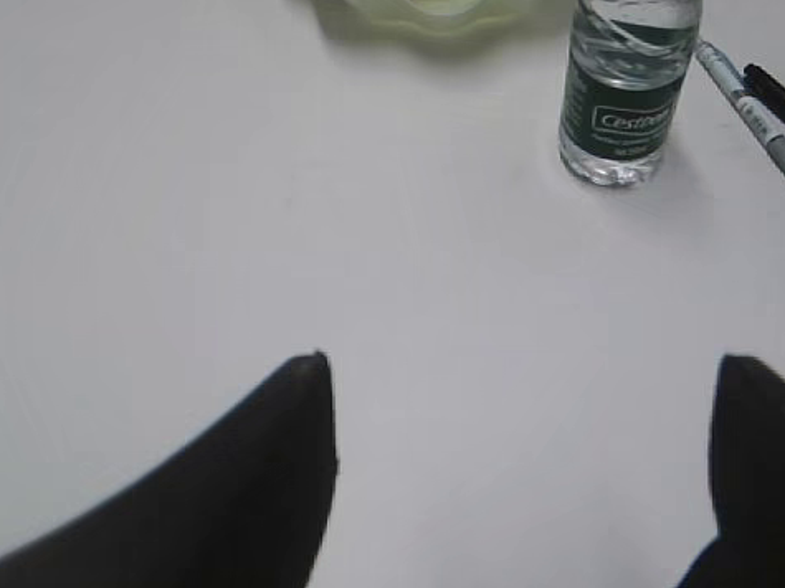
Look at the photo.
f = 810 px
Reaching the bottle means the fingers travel five centimetres right, two centimetres up and twenty-five centimetres forward.
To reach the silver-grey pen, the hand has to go right.
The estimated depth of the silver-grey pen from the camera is fifty centimetres.
